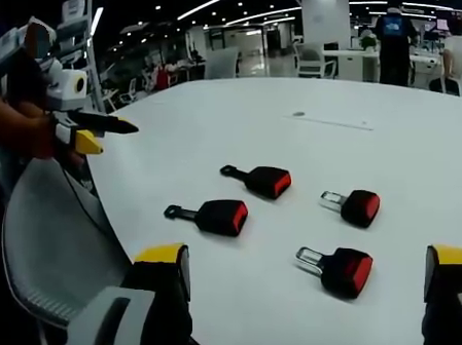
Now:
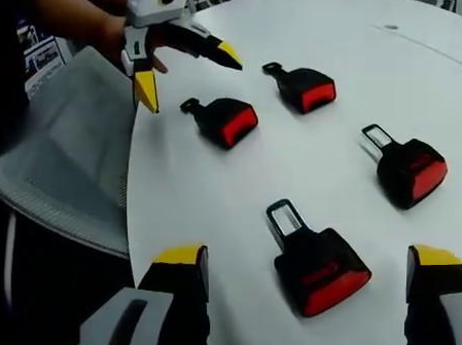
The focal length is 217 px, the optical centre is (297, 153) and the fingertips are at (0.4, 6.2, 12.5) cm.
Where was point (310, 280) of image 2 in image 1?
[348, 271]
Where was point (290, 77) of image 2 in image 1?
[253, 175]
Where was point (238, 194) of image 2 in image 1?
[264, 260]
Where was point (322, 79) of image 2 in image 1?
[280, 172]
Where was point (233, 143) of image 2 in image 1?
[239, 230]
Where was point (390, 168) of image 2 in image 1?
[350, 209]
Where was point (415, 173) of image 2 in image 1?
[364, 206]
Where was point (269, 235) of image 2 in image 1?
[302, 272]
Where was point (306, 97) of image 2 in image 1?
[276, 186]
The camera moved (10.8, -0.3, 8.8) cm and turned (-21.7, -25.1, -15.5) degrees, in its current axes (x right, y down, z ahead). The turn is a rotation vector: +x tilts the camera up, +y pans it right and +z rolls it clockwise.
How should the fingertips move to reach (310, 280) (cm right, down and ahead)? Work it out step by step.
Match in image 1: (348, 271)
Lens distortion: significant, but it mostly cancels in the depth
Without the rotation = (348, 271) rotated by (21.7, 25.1, 15.5) degrees = (424, 213)
Parallax in x = 424 - 310 = 114 px
Pixels from centre = 424 - 297 = 127 px
Depth = (focal length * move right - pixels from centre * move ahead) / parallax = (217 * 10.8 - 127 * 8.8) / 114 = (2343.6 - 1117.6) / 114 = 1226 / 114 = 10.8 cm
Right of the camera ≈ 0.7 cm
Down from the camera ≈ 7.3 cm
From the fingertips = (right, down, depth) - fingertips = (0.7, 7.3, 10.8) - (0.4, 6.2, 12.5) = (0.3, 1.1, -1.7) cm
Between the fingers? maybe
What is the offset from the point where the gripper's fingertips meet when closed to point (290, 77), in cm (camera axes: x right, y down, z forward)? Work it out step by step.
Match in image 1: (253, 175)
Lens distortion: small
Without the rotation = (253, 175) rotated by (21.7, 25.1, 15.5) degrees = (357, 91)
Parallax in x = 357 - 290 = 67 px
Pixels from centre = 357 - 297 = 60 px
Depth = (focal length * move right - pixels from centre * move ahead) / parallax = (217 * 10.8 - 60 * 8.8) / 67 = (2343.6 - 528) / 67 = 1815.6 / 67 = 27.1 cm
Right of the camera ≈ -0.8 cm
Down from the camera ≈ -9.9 cm
From the fingertips = (right, down, depth) - fingertips = (-0.8, -9.9, 27.1) - (0.4, 6.2, 12.5) = (-1.2, -16.1, 14.6) cm
Between the fingers? no
